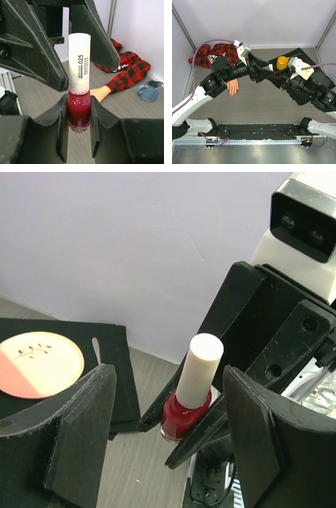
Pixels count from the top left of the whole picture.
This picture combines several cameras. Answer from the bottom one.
| gripper lateral delta to the polish bottle at <184, 416> | right by 0.8 cm |
| the polish bottle at <184, 416> camera depth | 15.4 cm |
